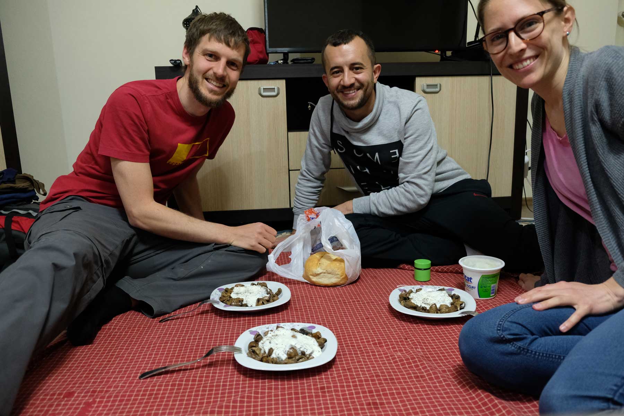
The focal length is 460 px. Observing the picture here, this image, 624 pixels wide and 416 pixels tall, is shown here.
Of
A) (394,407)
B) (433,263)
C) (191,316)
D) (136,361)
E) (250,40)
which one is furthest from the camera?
(250,40)

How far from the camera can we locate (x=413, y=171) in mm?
1737

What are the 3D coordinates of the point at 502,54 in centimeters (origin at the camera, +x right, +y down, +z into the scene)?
(42, -34, 101)

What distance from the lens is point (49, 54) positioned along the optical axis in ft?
7.98

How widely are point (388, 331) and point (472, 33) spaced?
2188 millimetres

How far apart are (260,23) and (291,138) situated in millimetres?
708

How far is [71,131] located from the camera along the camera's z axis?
253 cm

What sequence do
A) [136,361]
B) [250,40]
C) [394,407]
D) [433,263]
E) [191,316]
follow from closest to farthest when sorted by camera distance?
[394,407]
[136,361]
[191,316]
[433,263]
[250,40]

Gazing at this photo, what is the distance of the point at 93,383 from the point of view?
39.8 inches

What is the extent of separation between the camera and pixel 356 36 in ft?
5.73

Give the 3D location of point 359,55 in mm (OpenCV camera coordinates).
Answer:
(179, -575, 1745)

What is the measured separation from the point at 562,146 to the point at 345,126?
35.9 inches

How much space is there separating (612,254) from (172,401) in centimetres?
93

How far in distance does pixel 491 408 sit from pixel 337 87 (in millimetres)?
1251

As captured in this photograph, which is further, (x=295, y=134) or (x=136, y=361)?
(x=295, y=134)

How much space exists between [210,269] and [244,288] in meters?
0.16

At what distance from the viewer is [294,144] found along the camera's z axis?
2.35 meters

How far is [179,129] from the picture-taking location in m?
1.53

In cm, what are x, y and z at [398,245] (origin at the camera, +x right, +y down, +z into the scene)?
(33, 14, 175)

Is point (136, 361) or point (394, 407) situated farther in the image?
point (136, 361)

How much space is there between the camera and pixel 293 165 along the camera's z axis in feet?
7.79

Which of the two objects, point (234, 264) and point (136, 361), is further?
point (234, 264)

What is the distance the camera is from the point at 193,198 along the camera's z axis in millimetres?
1901
